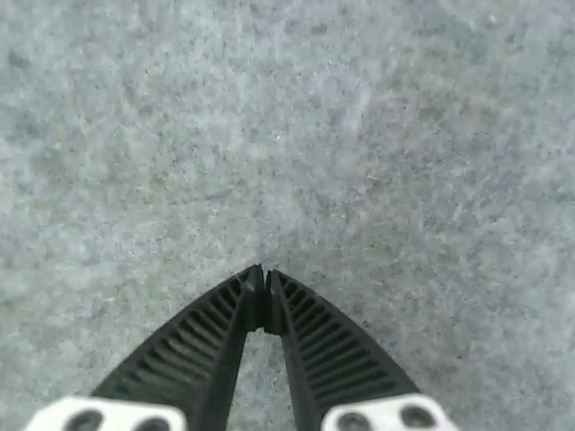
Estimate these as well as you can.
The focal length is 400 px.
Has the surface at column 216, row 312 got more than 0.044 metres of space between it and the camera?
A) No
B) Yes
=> B) Yes
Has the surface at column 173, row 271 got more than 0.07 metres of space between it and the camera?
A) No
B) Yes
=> B) Yes
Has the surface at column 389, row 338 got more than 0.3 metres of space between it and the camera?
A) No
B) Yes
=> A) No
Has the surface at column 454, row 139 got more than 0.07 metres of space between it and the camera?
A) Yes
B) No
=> A) Yes
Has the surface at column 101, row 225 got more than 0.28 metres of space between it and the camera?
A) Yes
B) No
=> B) No
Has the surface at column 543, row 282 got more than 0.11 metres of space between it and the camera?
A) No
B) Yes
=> B) Yes
